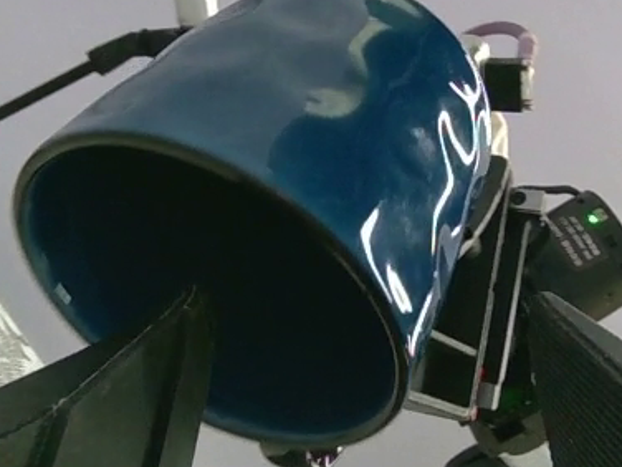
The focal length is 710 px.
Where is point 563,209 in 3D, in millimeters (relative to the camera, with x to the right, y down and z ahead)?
(126, -12, 343)

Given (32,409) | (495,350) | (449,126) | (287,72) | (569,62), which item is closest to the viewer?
(32,409)

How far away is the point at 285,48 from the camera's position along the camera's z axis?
0.475 ft

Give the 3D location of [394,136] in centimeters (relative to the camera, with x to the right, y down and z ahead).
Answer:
(1.7, -2.0, 14.2)

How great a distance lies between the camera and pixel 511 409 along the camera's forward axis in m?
0.374

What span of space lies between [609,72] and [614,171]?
0.401 ft

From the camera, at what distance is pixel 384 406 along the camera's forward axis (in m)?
0.151

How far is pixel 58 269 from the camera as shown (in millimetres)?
166

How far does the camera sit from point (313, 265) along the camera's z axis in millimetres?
196

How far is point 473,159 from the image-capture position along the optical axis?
0.173 metres

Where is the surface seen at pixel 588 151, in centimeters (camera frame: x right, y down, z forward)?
(33.9, -10.0, 83.7)

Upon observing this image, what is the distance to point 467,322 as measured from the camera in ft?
0.853

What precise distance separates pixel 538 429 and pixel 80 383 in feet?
1.099

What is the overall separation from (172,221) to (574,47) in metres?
0.736

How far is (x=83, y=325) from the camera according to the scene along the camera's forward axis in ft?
0.563

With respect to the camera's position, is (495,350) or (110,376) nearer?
(110,376)

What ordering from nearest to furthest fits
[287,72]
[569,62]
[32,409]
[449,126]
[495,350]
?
[32,409] < [287,72] < [449,126] < [495,350] < [569,62]

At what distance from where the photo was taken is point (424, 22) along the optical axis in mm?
169

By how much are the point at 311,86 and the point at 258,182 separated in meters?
0.028

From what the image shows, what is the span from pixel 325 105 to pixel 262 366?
7.4 cm

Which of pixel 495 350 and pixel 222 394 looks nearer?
pixel 222 394

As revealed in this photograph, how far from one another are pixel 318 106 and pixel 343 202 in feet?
0.068
